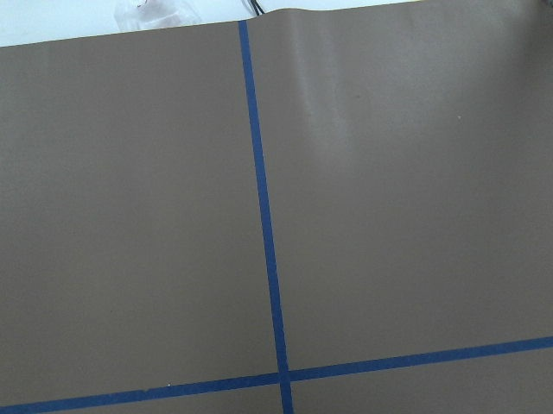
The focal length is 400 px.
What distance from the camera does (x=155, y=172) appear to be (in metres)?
0.44

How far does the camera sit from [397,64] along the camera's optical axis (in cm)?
46.2

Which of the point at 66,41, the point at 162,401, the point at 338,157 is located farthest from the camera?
the point at 66,41

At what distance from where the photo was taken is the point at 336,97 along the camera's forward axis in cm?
45.3

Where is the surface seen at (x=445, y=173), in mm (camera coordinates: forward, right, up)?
(433, 182, 38)

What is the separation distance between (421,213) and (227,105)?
0.24 metres

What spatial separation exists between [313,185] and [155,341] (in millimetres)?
226

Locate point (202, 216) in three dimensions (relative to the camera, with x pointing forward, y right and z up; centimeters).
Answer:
(42.5, -7.8, -0.8)

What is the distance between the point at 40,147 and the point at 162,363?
27.0 centimetres

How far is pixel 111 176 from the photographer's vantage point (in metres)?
0.43

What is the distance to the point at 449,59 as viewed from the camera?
46.3 centimetres

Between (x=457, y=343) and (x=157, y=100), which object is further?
(x=157, y=100)

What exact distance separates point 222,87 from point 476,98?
287mm

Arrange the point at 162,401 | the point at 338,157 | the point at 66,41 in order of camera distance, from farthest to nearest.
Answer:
the point at 66,41
the point at 338,157
the point at 162,401

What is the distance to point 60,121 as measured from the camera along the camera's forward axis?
450 mm

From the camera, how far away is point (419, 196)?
16.83 inches

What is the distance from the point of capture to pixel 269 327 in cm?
39.9

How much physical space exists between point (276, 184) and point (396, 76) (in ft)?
0.62

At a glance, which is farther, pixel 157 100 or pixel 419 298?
pixel 157 100

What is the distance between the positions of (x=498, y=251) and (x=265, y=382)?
0.889 feet

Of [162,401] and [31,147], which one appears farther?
[31,147]

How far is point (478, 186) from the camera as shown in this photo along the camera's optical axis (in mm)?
429

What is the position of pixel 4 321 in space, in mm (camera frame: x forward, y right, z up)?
(403, -275, -114)
